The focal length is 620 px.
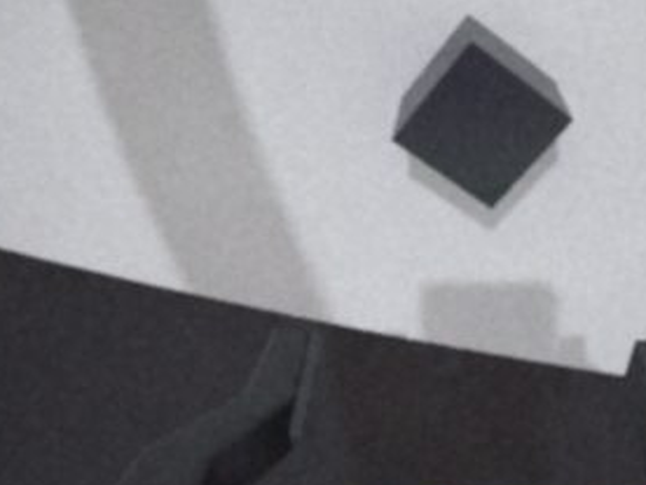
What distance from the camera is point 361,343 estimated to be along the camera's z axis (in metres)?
0.588

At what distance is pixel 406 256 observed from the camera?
0.263 meters

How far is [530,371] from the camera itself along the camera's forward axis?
0.577m

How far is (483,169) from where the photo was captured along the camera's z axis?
0.628 ft

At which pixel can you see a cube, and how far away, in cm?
(480, 113), 18.1 cm

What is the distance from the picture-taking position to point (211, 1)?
0.218 m
